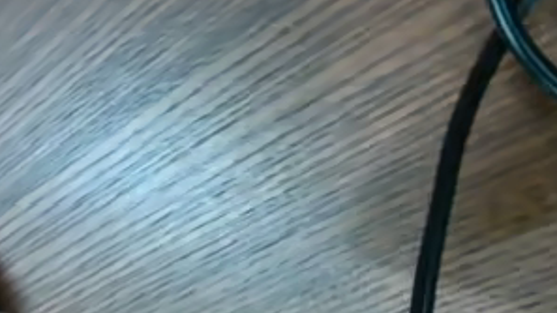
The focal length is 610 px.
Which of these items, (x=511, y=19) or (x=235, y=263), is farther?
(x=235, y=263)

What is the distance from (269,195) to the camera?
0.127m

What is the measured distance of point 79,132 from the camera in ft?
0.469

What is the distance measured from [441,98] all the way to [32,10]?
0.092m

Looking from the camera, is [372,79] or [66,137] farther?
[66,137]

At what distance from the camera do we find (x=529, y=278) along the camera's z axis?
4.33 inches

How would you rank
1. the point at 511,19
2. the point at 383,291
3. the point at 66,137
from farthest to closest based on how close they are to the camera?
1. the point at 66,137
2. the point at 383,291
3. the point at 511,19

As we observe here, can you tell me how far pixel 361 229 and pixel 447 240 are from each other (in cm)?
1.7

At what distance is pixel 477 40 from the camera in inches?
4.07

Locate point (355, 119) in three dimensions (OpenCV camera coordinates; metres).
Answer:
(0.015, -0.007, 0.116)

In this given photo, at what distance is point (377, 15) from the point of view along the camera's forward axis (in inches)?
4.28

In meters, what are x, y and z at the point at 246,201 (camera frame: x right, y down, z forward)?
(-0.007, 0.010, 0.130)

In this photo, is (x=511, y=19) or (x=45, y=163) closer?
(x=511, y=19)

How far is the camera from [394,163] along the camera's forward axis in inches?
4.52

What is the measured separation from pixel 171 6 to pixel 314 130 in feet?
0.126

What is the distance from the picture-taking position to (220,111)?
12.7cm

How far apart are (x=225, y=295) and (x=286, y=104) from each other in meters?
0.048

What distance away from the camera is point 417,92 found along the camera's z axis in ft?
0.360

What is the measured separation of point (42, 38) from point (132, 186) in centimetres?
3.9

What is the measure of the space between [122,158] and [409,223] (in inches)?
2.61

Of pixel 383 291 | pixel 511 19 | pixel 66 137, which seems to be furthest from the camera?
pixel 66 137

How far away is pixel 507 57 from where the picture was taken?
102mm

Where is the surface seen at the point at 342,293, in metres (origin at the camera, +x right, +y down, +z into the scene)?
(0.014, 0.029, 0.127)
